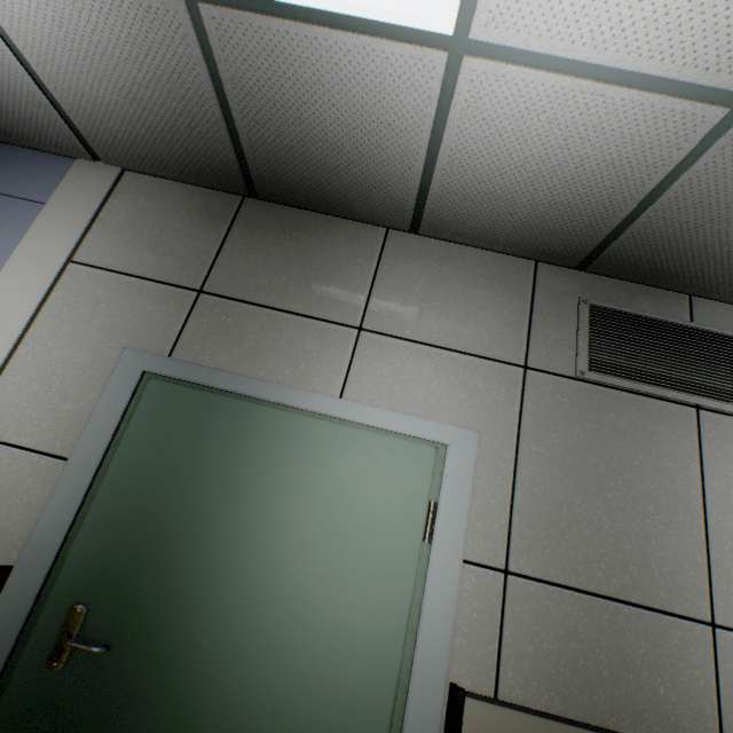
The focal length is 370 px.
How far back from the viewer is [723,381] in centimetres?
198

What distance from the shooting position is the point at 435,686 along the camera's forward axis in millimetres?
1474

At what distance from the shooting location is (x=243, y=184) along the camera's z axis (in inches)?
85.4

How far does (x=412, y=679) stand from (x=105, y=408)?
183 cm

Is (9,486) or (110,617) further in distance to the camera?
(9,486)

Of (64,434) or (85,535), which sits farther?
(64,434)

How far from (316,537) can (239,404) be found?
2.40ft

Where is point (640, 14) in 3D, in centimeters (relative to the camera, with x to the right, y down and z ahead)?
(83, -107, 111)

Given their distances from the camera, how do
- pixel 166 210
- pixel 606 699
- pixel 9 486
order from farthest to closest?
pixel 166 210 → pixel 9 486 → pixel 606 699

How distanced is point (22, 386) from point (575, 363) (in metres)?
2.86

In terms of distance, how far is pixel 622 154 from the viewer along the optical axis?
150cm

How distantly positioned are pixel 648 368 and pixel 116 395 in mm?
2780

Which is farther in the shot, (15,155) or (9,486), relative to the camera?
(15,155)

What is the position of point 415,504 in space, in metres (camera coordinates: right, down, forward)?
(0.23, 0.64, 1.71)

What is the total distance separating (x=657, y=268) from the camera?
2.02 meters

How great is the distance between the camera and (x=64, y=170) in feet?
7.51

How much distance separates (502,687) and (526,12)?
2467mm

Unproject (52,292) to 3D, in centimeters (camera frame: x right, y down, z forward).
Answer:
(-172, -41, 201)

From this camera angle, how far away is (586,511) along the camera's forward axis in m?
1.74

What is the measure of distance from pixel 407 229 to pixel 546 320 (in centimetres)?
96

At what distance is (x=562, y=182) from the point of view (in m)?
1.68

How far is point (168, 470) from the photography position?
1.72 meters

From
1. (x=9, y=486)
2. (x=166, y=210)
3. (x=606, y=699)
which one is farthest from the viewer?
(x=166, y=210)
